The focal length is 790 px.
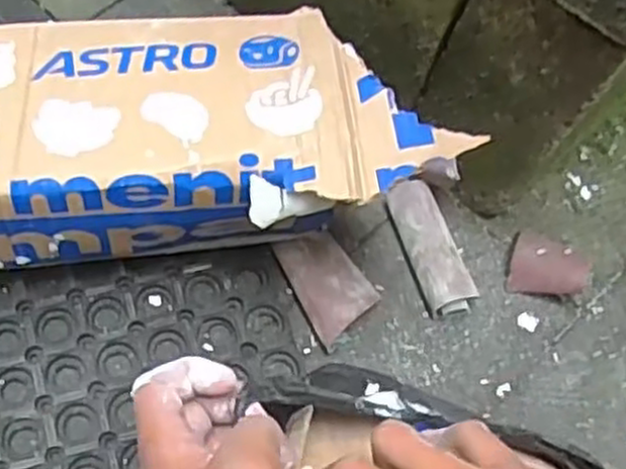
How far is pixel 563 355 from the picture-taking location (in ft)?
1.96

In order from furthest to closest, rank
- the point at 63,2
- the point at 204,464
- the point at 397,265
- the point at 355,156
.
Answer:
the point at 63,2 → the point at 397,265 → the point at 355,156 → the point at 204,464

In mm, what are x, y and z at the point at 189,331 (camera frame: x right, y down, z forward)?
(-88, 69, 551)

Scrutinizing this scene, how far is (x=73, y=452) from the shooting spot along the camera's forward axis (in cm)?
49.8

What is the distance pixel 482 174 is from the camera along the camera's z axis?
1.987ft

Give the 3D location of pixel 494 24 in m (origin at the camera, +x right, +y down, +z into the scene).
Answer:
(0.110, -0.129, 0.509)

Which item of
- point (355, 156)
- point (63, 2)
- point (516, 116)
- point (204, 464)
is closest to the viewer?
point (204, 464)

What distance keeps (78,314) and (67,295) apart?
1.7 cm

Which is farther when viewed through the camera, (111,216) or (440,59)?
(440,59)

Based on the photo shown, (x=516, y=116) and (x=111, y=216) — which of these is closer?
(x=111, y=216)

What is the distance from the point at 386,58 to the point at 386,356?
8.57 inches

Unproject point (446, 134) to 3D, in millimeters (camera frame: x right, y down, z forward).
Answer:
(76, -57, 470)

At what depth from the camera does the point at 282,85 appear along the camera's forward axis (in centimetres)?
49.2

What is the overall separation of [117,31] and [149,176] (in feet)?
0.42

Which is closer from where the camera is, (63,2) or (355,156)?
(355,156)

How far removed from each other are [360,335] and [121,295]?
0.18m

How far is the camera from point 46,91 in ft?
1.58

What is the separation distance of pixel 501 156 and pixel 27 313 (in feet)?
1.16

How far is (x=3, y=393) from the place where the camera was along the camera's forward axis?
50.9cm

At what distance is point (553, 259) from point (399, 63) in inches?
7.13

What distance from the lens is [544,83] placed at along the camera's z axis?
20.02 inches

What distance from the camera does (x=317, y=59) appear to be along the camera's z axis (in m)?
0.51

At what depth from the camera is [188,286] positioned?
0.56 metres
